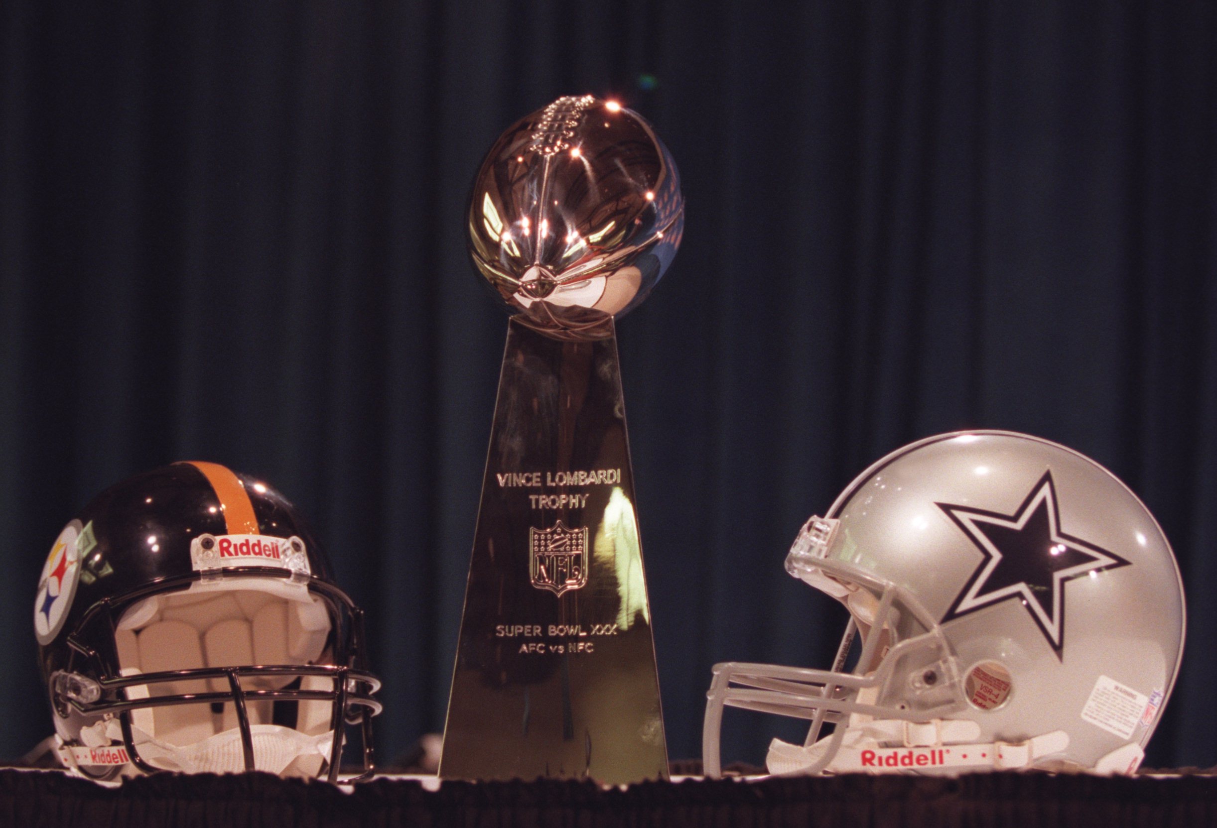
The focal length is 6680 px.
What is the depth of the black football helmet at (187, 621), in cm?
510.8
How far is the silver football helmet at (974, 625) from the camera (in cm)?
500.7
